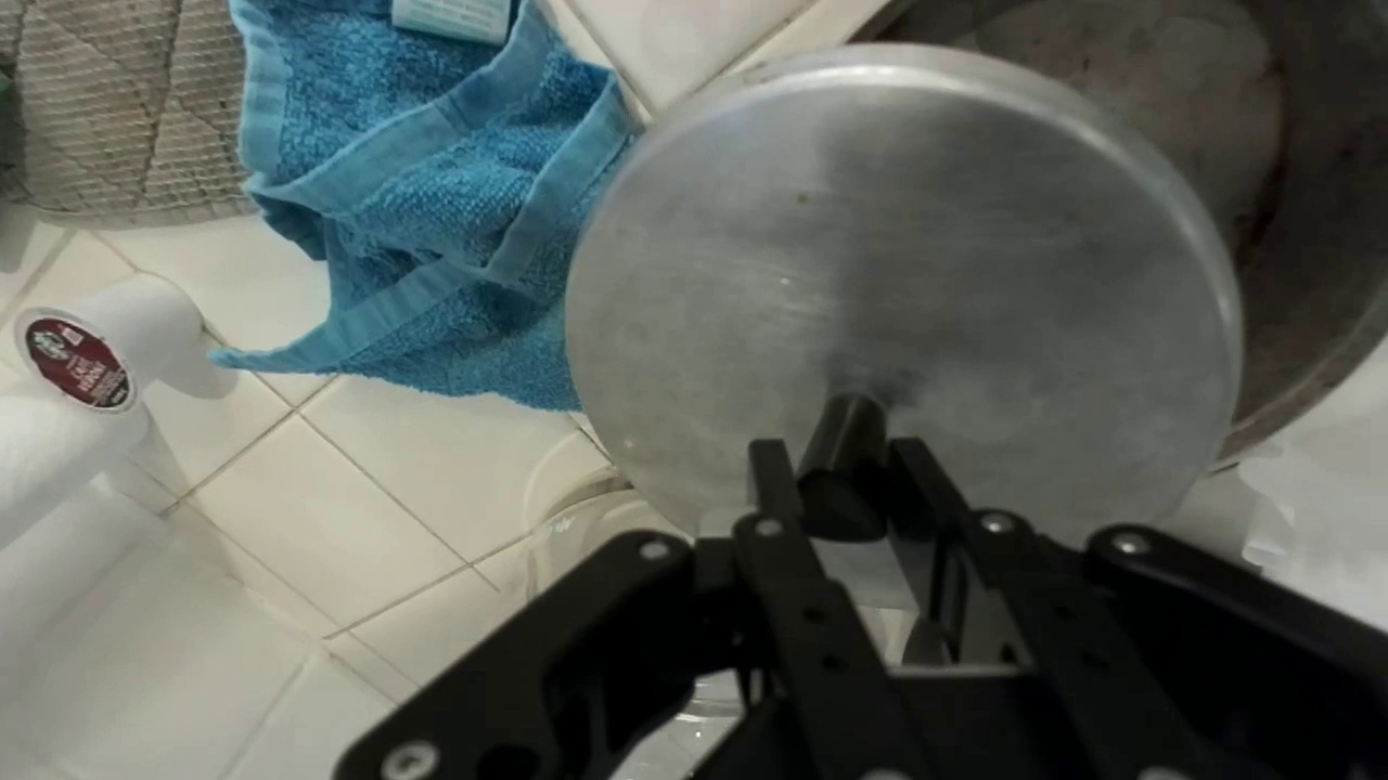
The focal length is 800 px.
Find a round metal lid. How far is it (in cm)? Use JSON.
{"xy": [899, 260], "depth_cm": 15.8}
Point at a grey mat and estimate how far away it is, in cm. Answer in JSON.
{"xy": [130, 109], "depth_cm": 28.0}
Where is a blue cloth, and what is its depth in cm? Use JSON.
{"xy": [434, 218], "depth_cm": 23.2}
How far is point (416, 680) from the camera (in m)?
0.472
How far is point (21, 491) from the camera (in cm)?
32.3
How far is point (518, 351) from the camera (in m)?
0.286
